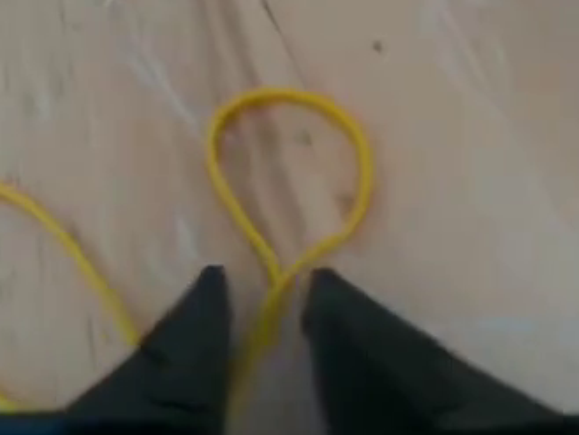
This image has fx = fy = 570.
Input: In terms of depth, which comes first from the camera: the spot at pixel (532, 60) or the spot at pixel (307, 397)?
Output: spot at pixel (307, 397)
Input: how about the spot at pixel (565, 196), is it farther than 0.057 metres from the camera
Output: yes
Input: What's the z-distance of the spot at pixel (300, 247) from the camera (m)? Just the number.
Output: 0.108
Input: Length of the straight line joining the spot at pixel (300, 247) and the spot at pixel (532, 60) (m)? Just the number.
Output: 0.066
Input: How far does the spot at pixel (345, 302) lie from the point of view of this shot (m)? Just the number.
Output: 0.093
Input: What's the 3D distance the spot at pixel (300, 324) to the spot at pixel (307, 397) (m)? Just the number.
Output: 0.012
